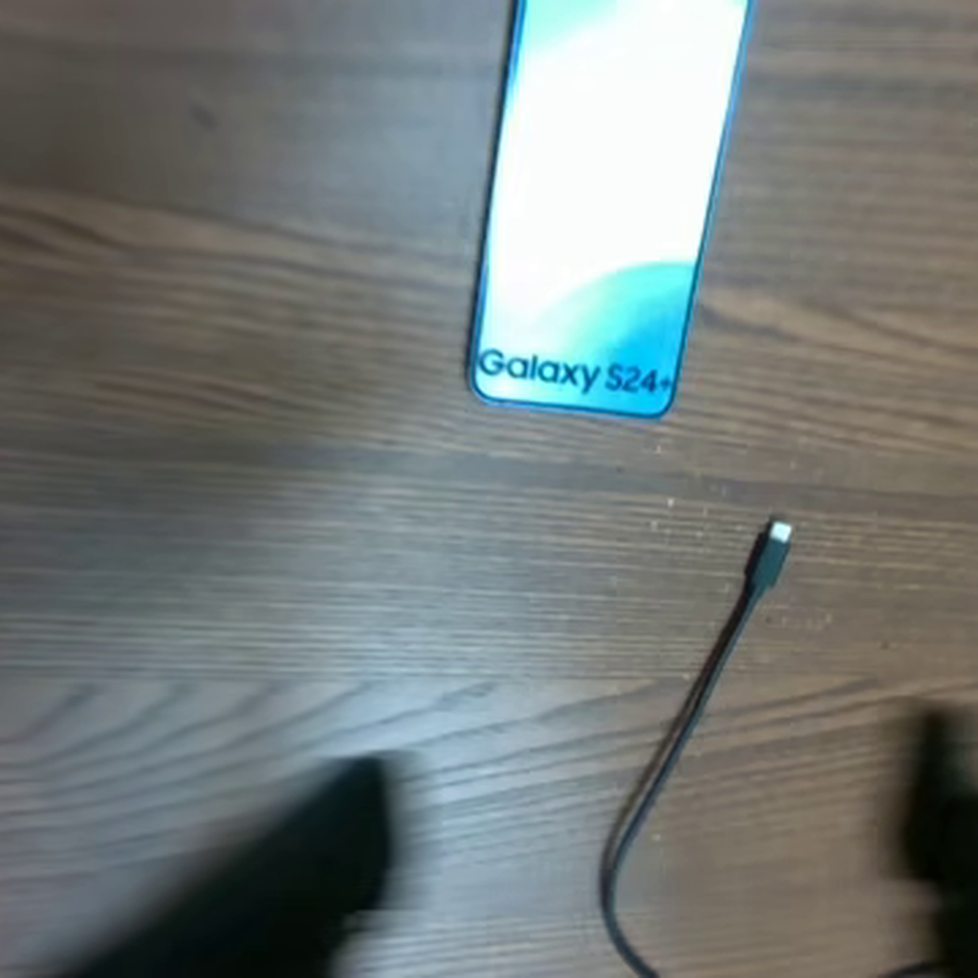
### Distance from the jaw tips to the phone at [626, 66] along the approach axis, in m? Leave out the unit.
0.242

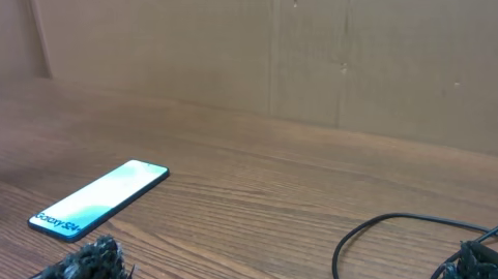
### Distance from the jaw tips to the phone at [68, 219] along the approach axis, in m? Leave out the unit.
0.237

